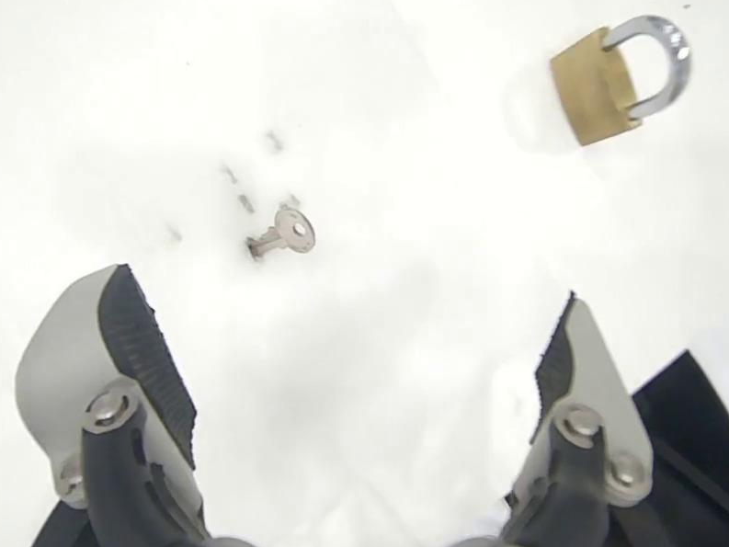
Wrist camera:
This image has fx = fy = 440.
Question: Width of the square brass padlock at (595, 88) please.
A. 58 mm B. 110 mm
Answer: A. 58 mm

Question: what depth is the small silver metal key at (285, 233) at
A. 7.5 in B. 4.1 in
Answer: A. 7.5 in

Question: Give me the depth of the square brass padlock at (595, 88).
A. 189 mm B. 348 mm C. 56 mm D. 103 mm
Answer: A. 189 mm

